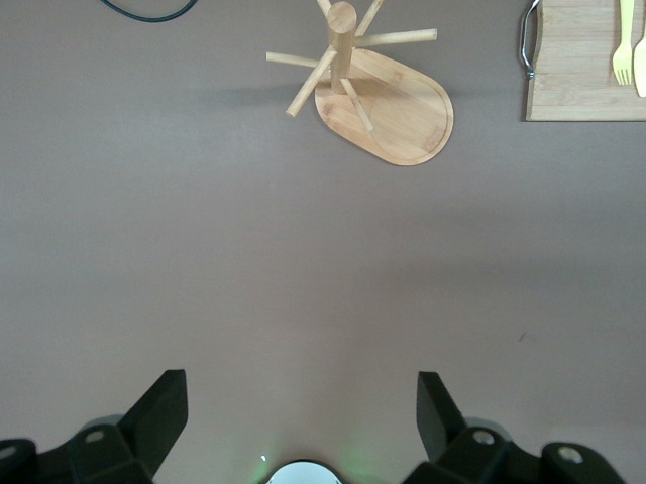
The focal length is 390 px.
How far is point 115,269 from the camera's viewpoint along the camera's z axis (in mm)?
668

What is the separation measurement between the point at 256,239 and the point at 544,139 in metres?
0.48

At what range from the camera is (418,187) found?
628 millimetres

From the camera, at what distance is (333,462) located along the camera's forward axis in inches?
28.94

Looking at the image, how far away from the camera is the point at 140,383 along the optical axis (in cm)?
71.1

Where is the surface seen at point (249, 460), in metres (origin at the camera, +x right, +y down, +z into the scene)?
(-0.145, 0.407, 0.738)

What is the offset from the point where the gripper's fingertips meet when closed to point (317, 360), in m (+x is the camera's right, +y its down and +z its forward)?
(-0.005, 0.140, 0.529)

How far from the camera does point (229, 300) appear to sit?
0.67 meters

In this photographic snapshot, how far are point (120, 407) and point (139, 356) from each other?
0.379ft

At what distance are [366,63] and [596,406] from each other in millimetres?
716

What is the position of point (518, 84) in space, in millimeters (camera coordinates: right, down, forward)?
(293, -248, 593)

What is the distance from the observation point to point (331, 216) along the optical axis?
641mm

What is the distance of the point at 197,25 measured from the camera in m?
0.59

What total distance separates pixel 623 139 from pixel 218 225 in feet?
2.15

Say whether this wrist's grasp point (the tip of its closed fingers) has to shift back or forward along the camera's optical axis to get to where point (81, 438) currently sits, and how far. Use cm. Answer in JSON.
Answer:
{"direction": "back", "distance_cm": 6.2}

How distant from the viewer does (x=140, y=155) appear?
0.63m

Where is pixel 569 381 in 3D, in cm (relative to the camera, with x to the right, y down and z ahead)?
(43.3, 24.1, 69.0)

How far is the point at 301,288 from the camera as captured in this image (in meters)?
0.67

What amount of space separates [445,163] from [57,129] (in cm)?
62.4

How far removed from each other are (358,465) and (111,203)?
0.65 meters

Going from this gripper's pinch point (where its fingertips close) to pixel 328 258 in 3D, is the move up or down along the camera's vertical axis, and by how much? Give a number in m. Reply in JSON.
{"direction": "up", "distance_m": 0.042}

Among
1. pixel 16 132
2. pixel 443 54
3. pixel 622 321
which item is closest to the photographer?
pixel 443 54

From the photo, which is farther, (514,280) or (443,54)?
(514,280)

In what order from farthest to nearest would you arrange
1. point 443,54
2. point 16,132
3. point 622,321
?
1. point 622,321
2. point 16,132
3. point 443,54

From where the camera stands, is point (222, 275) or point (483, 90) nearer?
point (483, 90)

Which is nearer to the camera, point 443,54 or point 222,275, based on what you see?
point 443,54

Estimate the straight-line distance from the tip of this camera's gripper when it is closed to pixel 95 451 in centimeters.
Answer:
8.2
